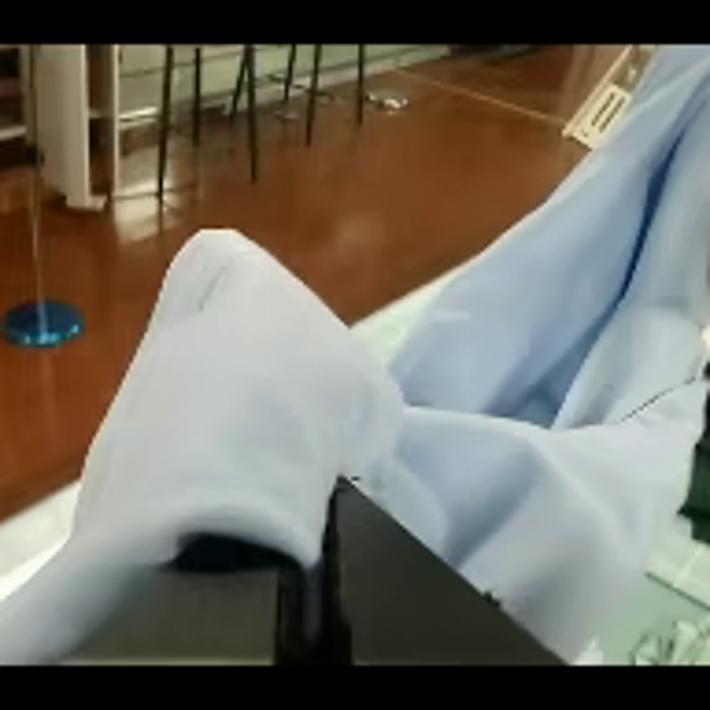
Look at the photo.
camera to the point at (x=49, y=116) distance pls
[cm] 321.9 cm.
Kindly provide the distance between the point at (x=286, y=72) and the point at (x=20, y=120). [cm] 165.7 cm.
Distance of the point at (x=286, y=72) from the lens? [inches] 178.8 in.
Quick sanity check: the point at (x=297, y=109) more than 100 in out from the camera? Yes.
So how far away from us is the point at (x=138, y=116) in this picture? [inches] 151.9 in.
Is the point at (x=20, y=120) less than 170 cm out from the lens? No.
